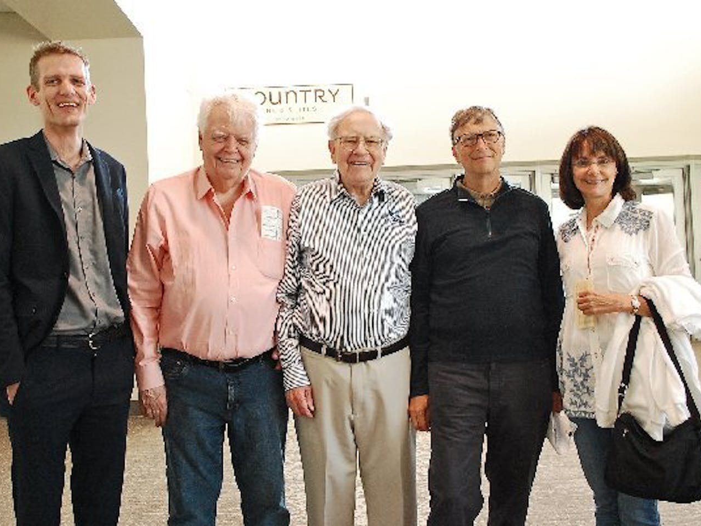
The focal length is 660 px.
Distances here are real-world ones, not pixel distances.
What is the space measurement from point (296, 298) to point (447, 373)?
1.87 feet

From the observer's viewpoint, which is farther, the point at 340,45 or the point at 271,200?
the point at 340,45

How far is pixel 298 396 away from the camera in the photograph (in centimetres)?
217

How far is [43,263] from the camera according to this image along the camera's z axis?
1.95 metres

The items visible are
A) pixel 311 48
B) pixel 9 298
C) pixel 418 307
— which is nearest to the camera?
pixel 9 298

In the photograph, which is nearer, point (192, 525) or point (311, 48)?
point (192, 525)

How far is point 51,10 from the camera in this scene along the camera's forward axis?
15.2ft

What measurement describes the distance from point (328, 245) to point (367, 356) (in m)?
0.39

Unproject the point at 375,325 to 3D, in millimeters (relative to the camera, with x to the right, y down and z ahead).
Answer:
(81, 205, 2172)

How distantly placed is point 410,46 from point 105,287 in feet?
24.0

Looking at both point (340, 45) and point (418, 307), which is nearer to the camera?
point (418, 307)

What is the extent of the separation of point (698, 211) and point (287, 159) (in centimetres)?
573

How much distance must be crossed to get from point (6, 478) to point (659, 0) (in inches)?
352

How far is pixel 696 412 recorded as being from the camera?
2.09 metres

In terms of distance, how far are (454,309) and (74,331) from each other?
122 cm

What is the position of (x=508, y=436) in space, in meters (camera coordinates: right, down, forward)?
(0.54, 0.59, 2.25)

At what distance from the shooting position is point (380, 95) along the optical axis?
8.63 m

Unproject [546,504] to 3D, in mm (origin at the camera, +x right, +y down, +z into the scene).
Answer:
(992, 1224, 3359)

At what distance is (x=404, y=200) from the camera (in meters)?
2.31

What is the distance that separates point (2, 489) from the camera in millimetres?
3787

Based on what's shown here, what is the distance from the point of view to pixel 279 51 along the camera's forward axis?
855cm

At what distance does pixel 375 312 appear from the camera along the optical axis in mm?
2168

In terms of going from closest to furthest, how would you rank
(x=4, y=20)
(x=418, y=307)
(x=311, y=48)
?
(x=418, y=307) → (x=4, y=20) → (x=311, y=48)
